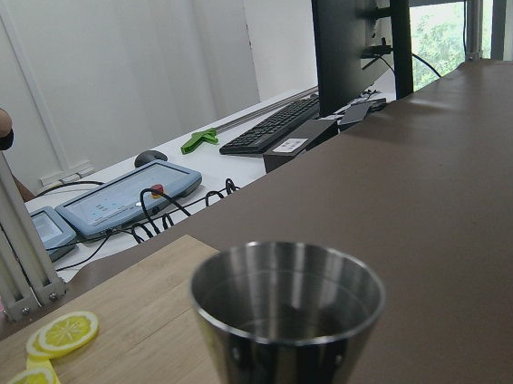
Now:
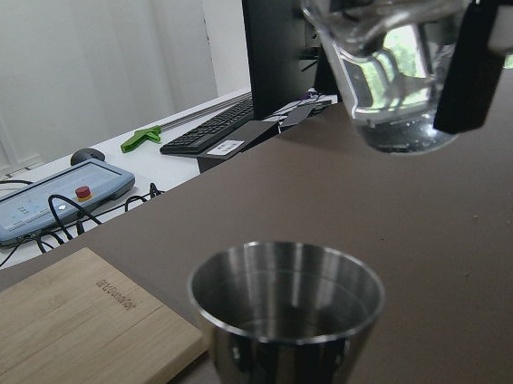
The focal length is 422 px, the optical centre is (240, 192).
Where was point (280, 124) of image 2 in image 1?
[339, 122]
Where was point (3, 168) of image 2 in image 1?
[56, 173]
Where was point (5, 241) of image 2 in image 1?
[90, 235]
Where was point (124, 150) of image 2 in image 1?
[184, 152]
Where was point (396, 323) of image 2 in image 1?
[506, 296]
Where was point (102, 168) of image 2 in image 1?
[169, 168]
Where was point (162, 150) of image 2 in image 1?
[222, 151]
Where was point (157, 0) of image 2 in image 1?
[199, 8]
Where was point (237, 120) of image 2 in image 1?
[292, 121]
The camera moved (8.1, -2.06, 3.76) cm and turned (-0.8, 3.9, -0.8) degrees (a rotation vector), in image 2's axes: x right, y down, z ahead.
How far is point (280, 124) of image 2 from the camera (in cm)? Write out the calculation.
Same point in image 1: (339, 122)
Lens distortion: small
Corrected for the turn = (339, 122) rotated by (0.8, -3.9, 0.8) degrees = (310, 118)
Parallax in x = 310 − 280 = 30 px
Pixels from centre = 310 − 240 = 70 px
Depth = (focal length × move right − pixels from centre × move ahead) ÷ parallax = (422 × 8.1 − 70 × 3.76) ÷ 30 = (3418.2 − 263.2) ÷ 30 = 3155 ÷ 30 = 105.2 cm
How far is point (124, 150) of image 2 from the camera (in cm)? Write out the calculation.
Same point in image 1: (184, 152)
Lens distortion: small
Corrected for the turn = (184, 152) rotated by (0.8, -3.9, 0.8) degrees = (155, 145)
Parallax in x = 155 − 124 = 31 px
Pixels from centre = 155 − 240 = -85 px
Depth = (focal length × move right − pixels from centre × move ahead) ÷ parallax = (422 × 8.1 − (-85) × 3.76) ÷ 31 = (3418.2 − (-319.6)) ÷ 31 = 3737.8 ÷ 31 = 120.6 cm
